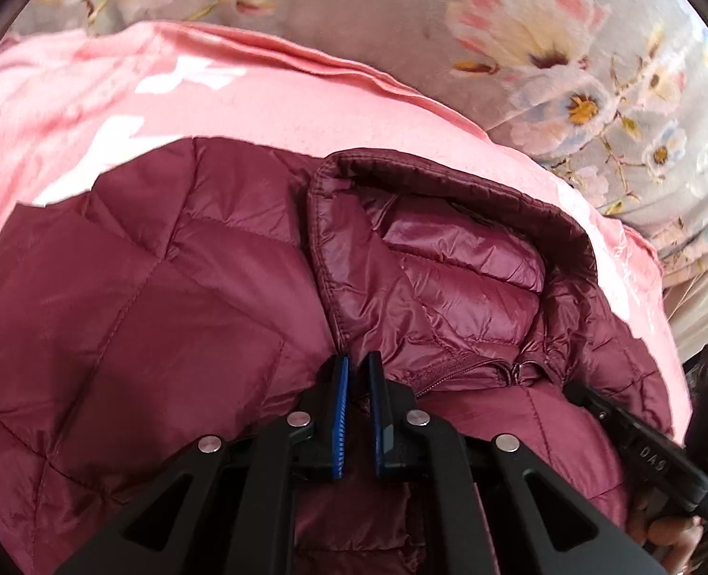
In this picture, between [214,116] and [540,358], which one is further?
[214,116]

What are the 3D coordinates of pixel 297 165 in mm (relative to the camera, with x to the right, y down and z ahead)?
(-32, -70, 154)

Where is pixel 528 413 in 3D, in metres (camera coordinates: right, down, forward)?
(0.085, 0.062, 0.114)

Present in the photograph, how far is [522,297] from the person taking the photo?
7.38 inches

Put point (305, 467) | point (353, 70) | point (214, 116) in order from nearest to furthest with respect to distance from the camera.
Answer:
point (305, 467)
point (214, 116)
point (353, 70)

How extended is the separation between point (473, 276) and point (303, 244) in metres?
0.111

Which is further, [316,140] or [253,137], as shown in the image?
[316,140]

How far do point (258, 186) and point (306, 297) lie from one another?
0.065 metres

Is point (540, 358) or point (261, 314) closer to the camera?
point (261, 314)

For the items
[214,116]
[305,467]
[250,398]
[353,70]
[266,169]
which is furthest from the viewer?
[353,70]

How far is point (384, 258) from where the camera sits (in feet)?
0.472

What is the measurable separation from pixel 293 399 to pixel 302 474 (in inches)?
1.39

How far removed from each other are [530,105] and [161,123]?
42.6 cm

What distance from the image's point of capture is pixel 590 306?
7.07 inches

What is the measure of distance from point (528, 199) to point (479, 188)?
0.046 m

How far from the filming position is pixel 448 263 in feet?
0.574

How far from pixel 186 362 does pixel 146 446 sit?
33mm

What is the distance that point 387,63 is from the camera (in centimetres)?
26.5

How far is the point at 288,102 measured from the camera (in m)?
0.216

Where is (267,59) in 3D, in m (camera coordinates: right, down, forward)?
(-0.096, -0.250, 0.236)

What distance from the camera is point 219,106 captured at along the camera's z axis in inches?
7.24

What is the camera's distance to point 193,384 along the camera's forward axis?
80mm

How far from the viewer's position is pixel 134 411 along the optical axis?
0.217ft
